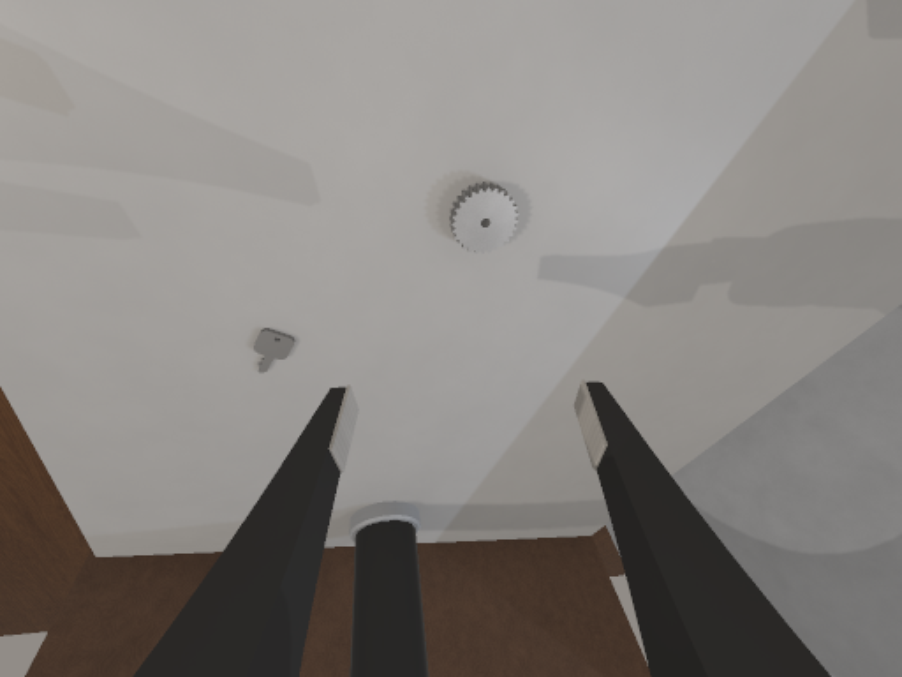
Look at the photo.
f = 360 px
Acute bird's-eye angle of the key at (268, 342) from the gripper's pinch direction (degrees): 52°
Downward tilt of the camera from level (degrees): 48°
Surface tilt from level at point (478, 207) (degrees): 0°
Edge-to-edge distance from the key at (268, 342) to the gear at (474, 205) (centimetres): 13.5 centimeters
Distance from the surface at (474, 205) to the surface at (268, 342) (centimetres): 17.0 centimeters
